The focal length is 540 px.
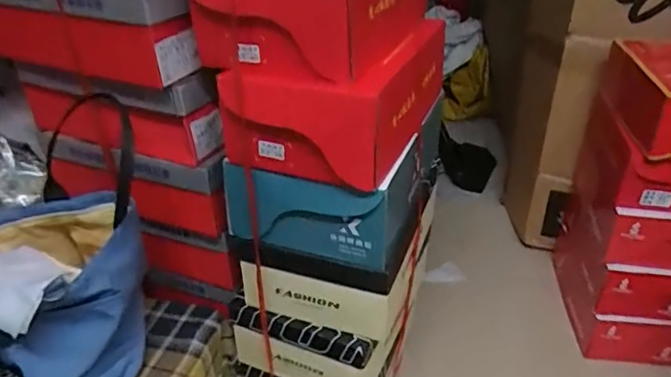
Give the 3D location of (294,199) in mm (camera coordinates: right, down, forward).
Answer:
(-49, 13, 641)

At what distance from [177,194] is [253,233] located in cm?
13.5

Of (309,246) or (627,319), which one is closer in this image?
(309,246)

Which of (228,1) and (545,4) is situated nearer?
(228,1)

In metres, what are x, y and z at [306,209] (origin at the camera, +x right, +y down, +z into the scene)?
(-0.035, 0.025, 0.644)

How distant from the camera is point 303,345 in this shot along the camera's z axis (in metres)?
0.74

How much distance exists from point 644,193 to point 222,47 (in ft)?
2.46

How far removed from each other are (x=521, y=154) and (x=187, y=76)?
1.13m

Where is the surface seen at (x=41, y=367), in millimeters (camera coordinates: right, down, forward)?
(-354, 216, 647)

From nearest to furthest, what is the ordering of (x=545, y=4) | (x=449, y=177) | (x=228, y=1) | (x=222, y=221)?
1. (x=228, y=1)
2. (x=222, y=221)
3. (x=545, y=4)
4. (x=449, y=177)

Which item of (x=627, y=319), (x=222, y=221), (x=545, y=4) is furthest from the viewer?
(x=545, y=4)

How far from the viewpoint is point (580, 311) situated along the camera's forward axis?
3.520ft

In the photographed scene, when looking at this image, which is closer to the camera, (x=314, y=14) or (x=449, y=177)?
(x=314, y=14)

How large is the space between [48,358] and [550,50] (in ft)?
4.29

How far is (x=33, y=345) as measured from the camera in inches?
24.79

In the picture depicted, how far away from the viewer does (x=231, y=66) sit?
0.58 meters

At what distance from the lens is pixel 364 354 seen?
706mm

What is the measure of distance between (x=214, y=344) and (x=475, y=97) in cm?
154.9

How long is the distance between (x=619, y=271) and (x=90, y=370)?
0.89 m

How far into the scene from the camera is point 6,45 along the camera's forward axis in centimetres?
74.7

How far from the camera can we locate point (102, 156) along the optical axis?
777 mm

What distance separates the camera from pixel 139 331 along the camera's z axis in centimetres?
69.0

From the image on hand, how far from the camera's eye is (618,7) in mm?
1092
